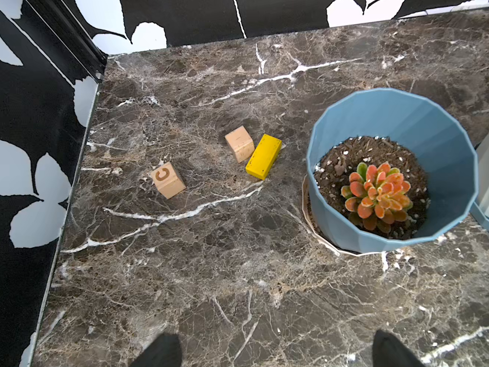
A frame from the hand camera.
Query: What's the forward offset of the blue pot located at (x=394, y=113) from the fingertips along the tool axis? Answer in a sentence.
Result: The along-axis distance from the fingertips to the blue pot located at (x=394, y=113) works out to 19.5 centimeters.
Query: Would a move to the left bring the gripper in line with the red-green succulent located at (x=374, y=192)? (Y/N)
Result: N.
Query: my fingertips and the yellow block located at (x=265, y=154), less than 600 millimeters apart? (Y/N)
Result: Y.
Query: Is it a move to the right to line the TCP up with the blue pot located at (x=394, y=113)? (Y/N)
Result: Y.
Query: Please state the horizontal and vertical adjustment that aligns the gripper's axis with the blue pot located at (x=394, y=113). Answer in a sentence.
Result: Aligning the claw with the blue pot located at (x=394, y=113) in the end effector's frame takes 11.8 centimeters right and 5.0 centimeters up.
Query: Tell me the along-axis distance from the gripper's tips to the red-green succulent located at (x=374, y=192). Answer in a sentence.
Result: Looking down the gripper's axis, the fingertips are behind the red-green succulent located at (x=374, y=192) by 14.4 centimeters.
